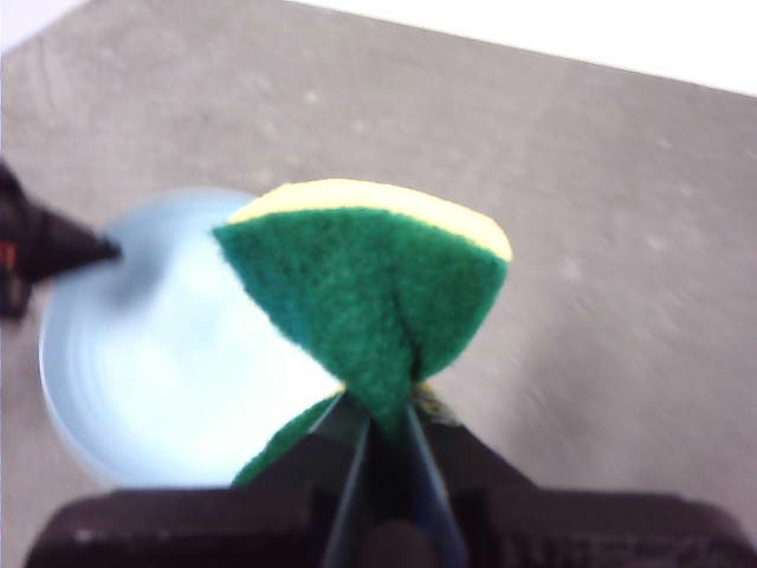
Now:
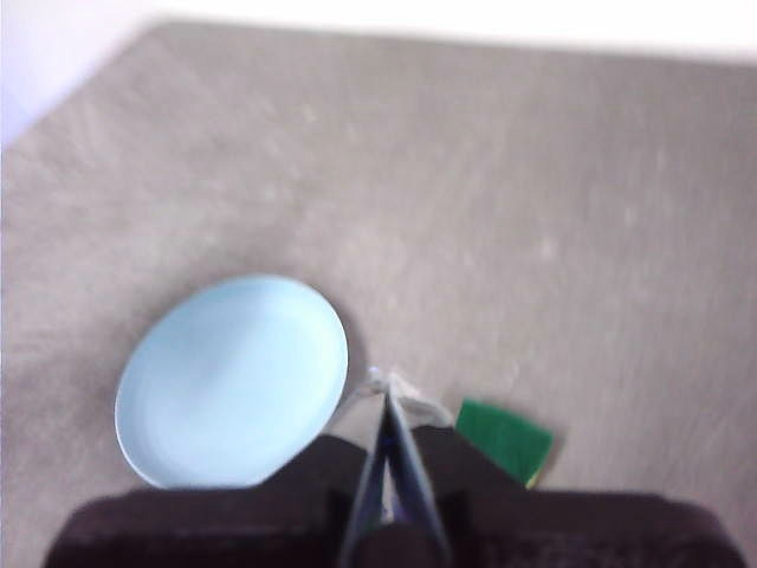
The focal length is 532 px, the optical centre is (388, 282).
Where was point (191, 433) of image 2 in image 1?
[166, 450]
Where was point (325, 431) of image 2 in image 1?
on the gripper
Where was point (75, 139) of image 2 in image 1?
[35, 92]
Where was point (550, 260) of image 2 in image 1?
[576, 282]
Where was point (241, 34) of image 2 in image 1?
[234, 2]
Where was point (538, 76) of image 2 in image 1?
[557, 86]
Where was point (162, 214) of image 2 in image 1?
[137, 188]
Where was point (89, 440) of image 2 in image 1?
[37, 449]
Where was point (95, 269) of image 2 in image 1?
hidden
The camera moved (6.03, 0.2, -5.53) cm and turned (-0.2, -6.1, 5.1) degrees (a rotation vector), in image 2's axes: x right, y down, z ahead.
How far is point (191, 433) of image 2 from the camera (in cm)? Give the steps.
Match in image 1: (166, 450)
Lens distortion: small
Without the rotation = (166, 450) rotated by (0.2, 6.1, -5.1) degrees = (245, 458)
Parallax in x = 245 - 191 = 54 px
Pixels from centre = 245 - 388 = -143 px
Depth = (focal length · move right - pixels from centre · move ahead) / parallax = (532 · 6.03 - (-143) · (-5.53)) / 54 = (3207.96 - 790.79) / 54 = 2417.17 / 54 = 44.8 cm
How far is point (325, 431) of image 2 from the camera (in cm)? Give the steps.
Match in image 1: it moves with the camera, so can't triangulate
Depth by eye ≈ 9.6 cm
